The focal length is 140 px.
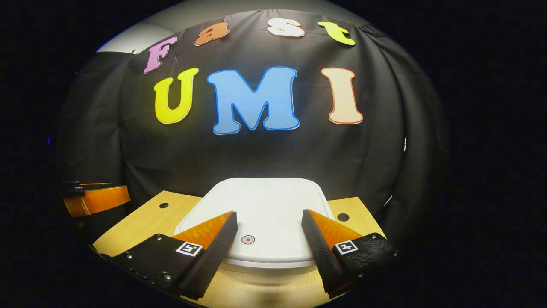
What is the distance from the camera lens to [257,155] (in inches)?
20.35

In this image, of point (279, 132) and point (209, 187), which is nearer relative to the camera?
point (279, 132)

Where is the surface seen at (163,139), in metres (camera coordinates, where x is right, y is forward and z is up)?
(-0.514, 0.497, 0.098)

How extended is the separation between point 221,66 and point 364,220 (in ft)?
3.06

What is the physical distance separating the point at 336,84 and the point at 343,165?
1.272ft

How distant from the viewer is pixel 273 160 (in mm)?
522

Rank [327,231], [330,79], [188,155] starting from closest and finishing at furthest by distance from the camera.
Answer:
[327,231]
[330,79]
[188,155]

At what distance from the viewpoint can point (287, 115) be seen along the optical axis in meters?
0.47

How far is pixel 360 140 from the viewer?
49.0 cm

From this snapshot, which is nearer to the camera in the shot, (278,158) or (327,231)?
(327,231)

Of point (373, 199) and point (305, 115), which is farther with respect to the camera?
point (373, 199)

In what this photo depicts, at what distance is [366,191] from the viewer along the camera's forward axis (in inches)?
22.23

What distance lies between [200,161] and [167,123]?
26.8cm

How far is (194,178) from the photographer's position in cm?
55.4

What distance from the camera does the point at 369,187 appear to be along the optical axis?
1.822ft

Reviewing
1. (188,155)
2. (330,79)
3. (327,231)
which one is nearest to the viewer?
(327,231)

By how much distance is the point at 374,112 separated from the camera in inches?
17.52

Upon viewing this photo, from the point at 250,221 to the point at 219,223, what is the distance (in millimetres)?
51

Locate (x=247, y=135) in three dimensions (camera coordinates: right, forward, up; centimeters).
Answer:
(-8.7, 49.3, 9.0)

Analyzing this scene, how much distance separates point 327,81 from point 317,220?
1.765 feet

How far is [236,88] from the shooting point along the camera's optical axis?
43.5cm

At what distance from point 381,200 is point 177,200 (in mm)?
1110

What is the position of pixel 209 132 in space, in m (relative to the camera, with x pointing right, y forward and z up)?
(-0.240, 0.487, 0.110)
